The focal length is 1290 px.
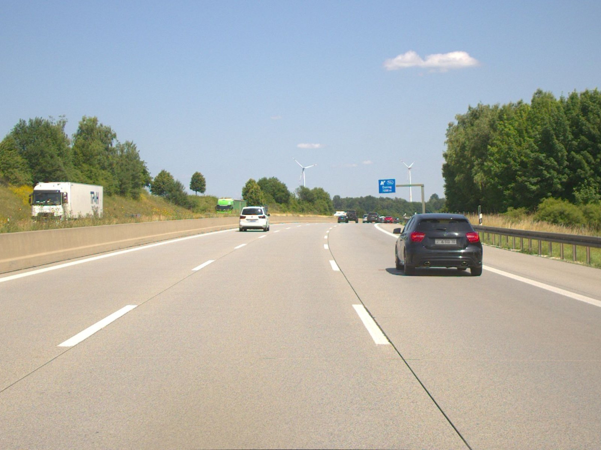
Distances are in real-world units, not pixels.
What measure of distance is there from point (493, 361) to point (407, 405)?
3.10 m

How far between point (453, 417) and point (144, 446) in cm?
246

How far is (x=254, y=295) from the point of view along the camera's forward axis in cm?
2230

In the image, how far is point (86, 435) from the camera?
8.59 meters

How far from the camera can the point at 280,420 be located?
9.22 metres

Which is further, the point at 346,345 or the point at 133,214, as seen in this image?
the point at 133,214

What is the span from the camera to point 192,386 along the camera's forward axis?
1100cm

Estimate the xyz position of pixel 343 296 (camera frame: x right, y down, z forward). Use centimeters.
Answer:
(74, 122, 2221)

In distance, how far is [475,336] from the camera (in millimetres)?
15426

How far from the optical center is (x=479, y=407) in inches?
391

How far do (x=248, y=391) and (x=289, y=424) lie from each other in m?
1.72

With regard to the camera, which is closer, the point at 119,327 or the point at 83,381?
the point at 83,381

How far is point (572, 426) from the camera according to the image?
358 inches

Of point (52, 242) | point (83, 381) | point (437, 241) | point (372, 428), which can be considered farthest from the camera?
point (52, 242)

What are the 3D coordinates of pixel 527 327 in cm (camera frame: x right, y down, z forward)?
(295, 132, 1671)

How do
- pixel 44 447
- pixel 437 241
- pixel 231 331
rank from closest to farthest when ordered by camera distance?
pixel 44 447
pixel 231 331
pixel 437 241

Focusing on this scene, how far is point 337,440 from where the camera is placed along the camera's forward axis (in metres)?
8.41

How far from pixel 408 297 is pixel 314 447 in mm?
13784

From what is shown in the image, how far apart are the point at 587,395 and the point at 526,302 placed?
1031 centimetres

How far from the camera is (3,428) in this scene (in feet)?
28.8

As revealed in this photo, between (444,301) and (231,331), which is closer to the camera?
(231,331)

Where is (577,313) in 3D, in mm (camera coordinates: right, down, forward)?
(4082, 1296, 18960)

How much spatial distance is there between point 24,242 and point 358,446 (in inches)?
943
